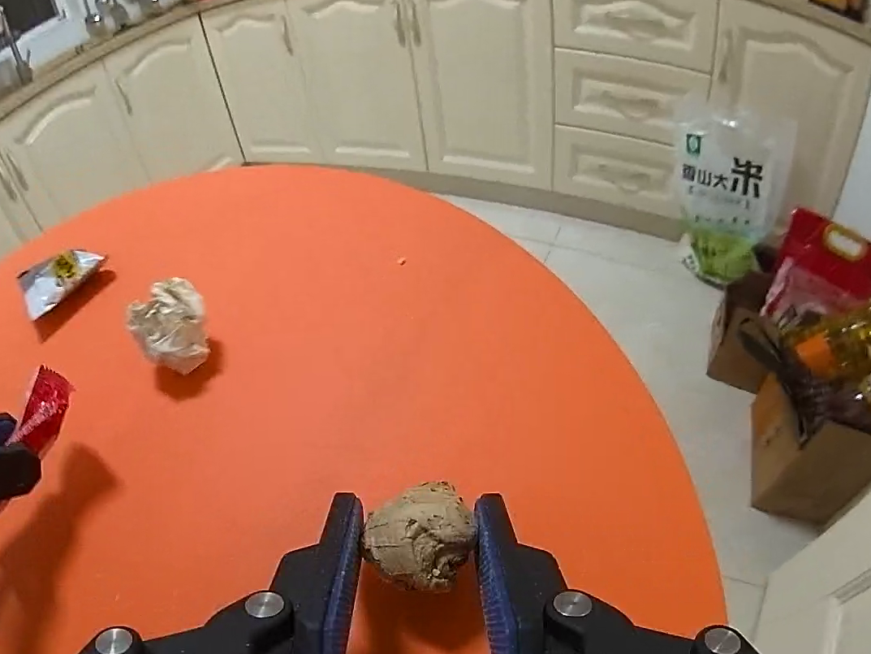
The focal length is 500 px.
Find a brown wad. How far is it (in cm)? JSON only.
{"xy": [416, 546], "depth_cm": 10.3}
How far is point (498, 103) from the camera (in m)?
1.197
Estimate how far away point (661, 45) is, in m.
0.861
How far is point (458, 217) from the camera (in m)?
0.221
